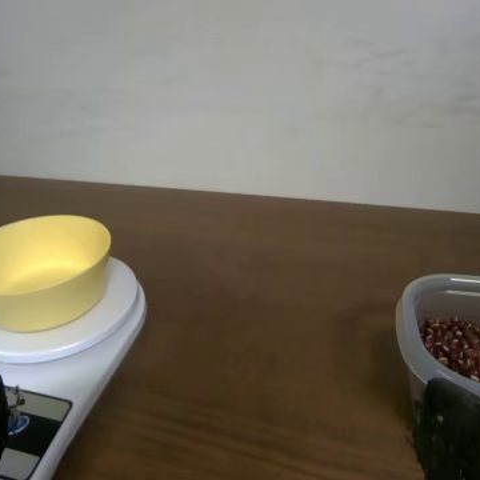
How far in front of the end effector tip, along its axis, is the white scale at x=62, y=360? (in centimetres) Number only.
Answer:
18.0
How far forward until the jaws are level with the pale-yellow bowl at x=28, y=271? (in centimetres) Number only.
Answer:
26.8
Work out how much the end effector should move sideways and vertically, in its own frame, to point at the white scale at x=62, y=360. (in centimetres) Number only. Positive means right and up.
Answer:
[-11.5, -14.3]
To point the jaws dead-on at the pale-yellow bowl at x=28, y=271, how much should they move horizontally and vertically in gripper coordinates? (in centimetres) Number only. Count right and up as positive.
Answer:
[-17.1, -11.6]
